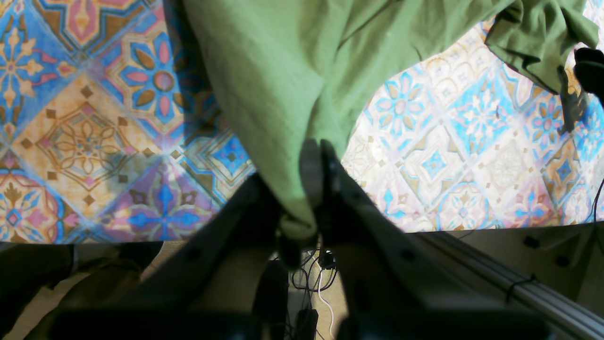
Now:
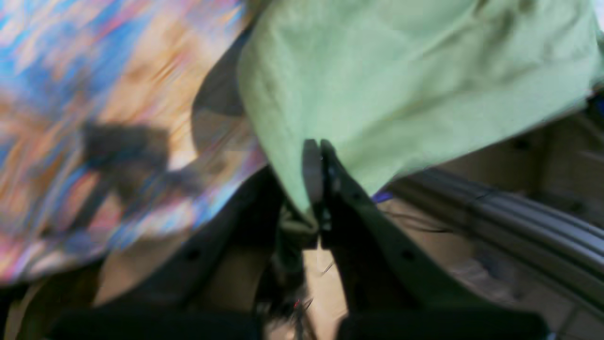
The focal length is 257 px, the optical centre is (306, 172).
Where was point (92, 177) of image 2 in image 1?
hidden
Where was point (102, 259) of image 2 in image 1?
hidden
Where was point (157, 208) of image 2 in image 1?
hidden
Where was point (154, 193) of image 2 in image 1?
hidden
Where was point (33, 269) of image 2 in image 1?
hidden
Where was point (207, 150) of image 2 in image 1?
hidden
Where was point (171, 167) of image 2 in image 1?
hidden
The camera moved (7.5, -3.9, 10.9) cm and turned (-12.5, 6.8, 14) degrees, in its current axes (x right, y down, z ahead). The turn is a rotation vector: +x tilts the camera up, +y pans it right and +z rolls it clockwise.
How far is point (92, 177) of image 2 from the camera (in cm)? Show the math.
In image 1: hidden, so can't triangulate
Depth ~ 16.1 cm
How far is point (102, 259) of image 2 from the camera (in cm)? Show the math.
In image 1: hidden, so can't triangulate
Depth ~ 17.8 cm
